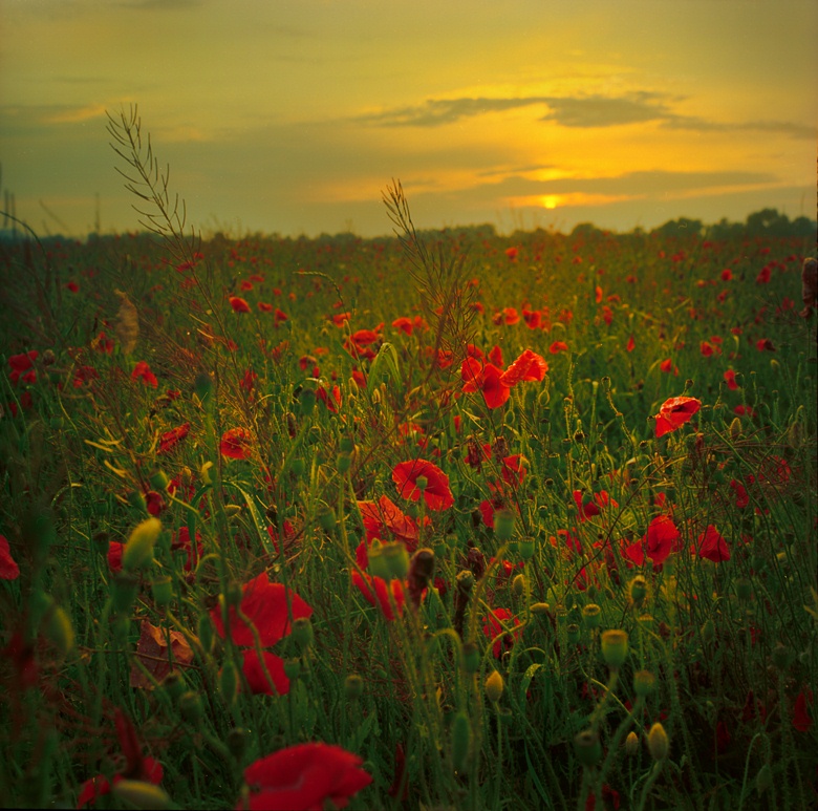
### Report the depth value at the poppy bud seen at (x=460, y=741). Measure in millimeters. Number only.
410

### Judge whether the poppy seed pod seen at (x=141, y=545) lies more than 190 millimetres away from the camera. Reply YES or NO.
YES

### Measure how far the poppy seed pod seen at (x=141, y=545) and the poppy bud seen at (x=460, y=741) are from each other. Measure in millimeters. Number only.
131

